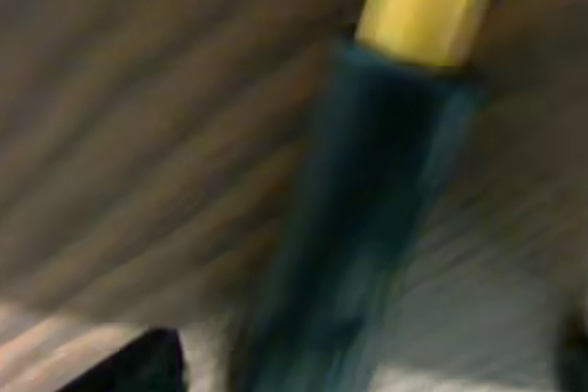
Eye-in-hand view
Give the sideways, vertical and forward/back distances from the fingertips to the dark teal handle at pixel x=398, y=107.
right 0.3 cm, up 4.7 cm and back 0.4 cm
